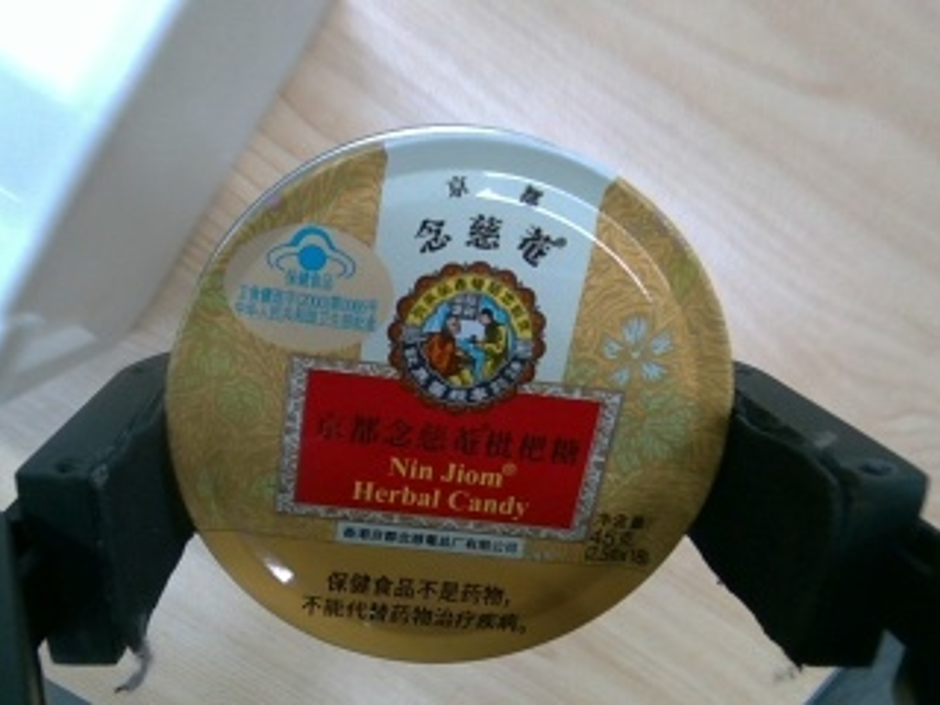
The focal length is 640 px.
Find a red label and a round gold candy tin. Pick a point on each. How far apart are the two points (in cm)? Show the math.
Red label: pixel (398, 456), depth ≈ 7.7 cm
Round gold candy tin: pixel (447, 389), depth ≈ 7.5 cm
Difference in the image plane ≈ 1.0 cm
Depth difference = 7.7 − 7.5 = 0.2 cm
Distance = √(difference in the image plane² + depth difference²) = √(1.0² + 0.2²) = 1.0 cm
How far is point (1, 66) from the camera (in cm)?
21.0
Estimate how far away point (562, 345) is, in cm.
7.4
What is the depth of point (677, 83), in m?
0.219
